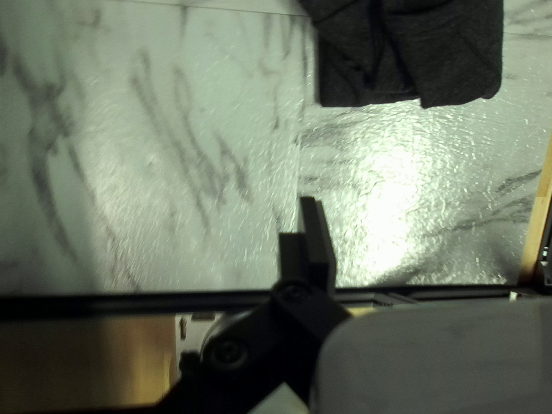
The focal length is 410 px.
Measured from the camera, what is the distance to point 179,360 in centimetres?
52.4

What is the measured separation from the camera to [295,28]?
440mm

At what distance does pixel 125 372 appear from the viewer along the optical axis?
51.6cm

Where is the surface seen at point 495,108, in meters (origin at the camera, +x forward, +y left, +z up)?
(0.500, -0.256, 0.115)

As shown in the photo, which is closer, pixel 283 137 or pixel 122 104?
pixel 122 104

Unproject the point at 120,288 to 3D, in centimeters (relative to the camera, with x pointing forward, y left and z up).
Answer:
(47.9, 18.0, -9.4)

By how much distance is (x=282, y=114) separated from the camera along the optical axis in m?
0.46

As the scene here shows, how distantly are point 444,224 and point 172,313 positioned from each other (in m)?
0.35

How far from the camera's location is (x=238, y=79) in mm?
443

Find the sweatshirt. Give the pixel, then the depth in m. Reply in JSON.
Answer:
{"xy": [446, 57], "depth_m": 0.401}

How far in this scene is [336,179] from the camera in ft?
1.61

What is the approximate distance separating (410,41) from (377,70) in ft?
0.12

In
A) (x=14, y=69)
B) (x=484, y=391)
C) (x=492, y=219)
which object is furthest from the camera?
(x=492, y=219)

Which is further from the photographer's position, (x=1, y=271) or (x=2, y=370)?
(x=2, y=370)

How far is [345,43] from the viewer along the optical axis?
40.9 centimetres

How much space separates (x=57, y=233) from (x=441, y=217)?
449 mm

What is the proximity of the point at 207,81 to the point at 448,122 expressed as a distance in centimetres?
27.9

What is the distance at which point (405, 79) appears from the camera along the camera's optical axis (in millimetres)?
415
